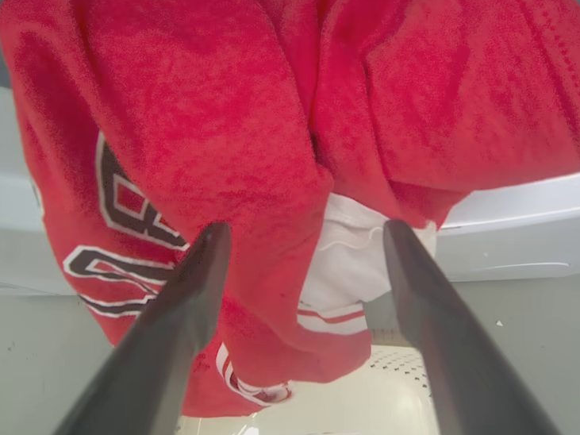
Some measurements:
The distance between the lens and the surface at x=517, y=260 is 31.1 cm.
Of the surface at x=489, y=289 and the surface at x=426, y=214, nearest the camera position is the surface at x=426, y=214.
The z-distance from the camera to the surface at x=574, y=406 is 41.1 cm.
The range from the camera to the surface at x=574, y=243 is 25.7 cm.
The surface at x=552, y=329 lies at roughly 44.2 cm from the camera.
